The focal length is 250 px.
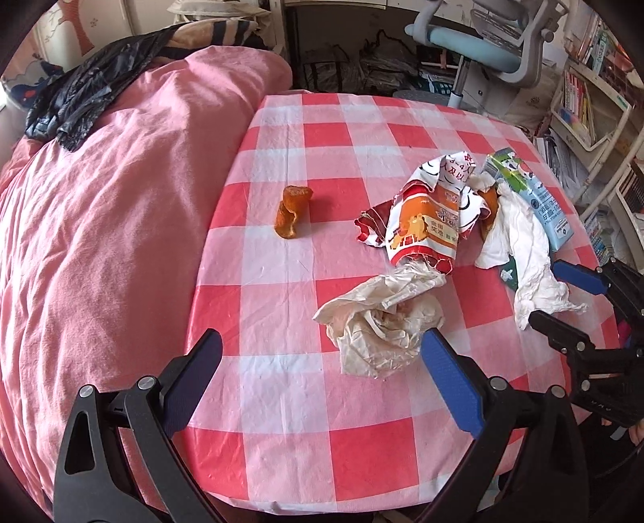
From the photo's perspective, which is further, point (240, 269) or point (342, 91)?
point (342, 91)

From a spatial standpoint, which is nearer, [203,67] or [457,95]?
[203,67]

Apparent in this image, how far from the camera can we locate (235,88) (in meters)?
0.305

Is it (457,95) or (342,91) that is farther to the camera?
(342,91)

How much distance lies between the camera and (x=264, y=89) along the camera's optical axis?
336mm

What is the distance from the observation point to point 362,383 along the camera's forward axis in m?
0.145

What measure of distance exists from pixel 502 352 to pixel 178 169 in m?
0.334

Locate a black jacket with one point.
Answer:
[81,97]

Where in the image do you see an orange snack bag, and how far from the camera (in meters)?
(427,217), 0.167 meters

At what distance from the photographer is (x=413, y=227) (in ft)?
0.544

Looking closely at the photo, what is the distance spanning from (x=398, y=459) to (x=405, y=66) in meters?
1.557

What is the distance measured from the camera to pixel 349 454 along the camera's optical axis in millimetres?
120

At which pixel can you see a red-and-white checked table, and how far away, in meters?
[290, 410], 0.135 meters

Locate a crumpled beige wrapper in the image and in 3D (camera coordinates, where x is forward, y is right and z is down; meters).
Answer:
[378, 322], at (0.132, 0.032, 0.033)

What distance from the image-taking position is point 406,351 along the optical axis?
134 mm

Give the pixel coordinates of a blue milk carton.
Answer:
(535,197)

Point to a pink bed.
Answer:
(101,225)

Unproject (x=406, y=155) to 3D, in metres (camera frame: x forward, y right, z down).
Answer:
(0.252, 0.098, -0.121)

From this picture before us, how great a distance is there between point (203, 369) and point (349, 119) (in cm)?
31.6

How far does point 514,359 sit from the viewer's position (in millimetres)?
143

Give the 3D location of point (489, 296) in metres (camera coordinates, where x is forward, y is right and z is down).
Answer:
(0.171, 0.141, 0.029)

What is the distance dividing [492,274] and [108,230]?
33.6 centimetres

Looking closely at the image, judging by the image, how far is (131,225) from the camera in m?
0.164
